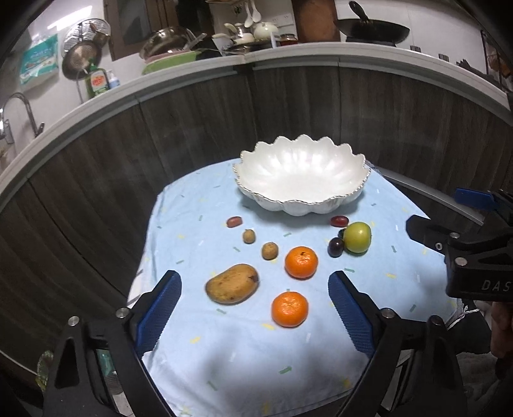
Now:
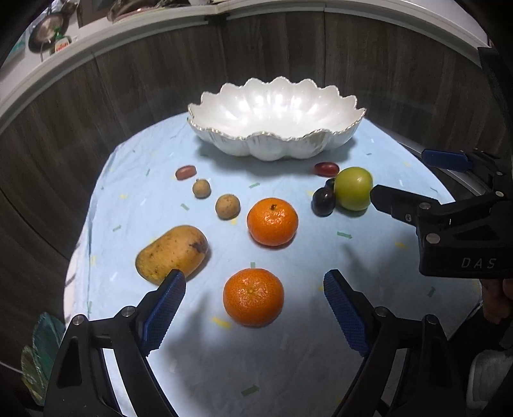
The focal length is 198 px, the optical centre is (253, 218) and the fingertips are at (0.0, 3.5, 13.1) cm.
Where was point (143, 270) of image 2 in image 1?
[213, 293]
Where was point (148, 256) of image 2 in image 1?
[218, 283]
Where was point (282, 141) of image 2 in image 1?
[308, 205]
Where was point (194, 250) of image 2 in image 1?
[251, 280]
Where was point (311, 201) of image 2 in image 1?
[328, 247]
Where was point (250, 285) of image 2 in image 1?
[289, 300]
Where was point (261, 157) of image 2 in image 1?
[292, 214]
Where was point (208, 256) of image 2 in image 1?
[258, 284]
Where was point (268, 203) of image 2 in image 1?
[299, 250]
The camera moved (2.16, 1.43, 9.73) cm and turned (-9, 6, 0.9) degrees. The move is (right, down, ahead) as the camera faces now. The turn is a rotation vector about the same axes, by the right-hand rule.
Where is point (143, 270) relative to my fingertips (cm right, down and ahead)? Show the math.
Same point in image 1: (213, 293)
Lens distortion: too large to triangulate
Depth by eye ≈ 15.4 cm
Right of the camera ≈ -10.0 cm
Down from the camera ≈ 4.7 cm
Offset = (right, down, depth) - fingertips = (-10.0, 4.7, 15.4) - (0.0, 3.5, 13.1) = (-10.0, 1.2, 2.3) cm
Between the fingers? no
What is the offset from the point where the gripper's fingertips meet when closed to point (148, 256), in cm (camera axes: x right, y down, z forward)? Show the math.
Same point in image 1: (218, 283)
Lens distortion: too large to triangulate
Depth by eye ≈ 15.7 cm
Right of the camera ≈ -9.4 cm
Down from the camera ≈ 3.4 cm
Offset = (right, down, depth) - fingertips = (-9.4, 3.4, 15.7) - (0.0, 3.5, 13.1) = (-9.4, -0.1, 2.6) cm
Between the fingers? no
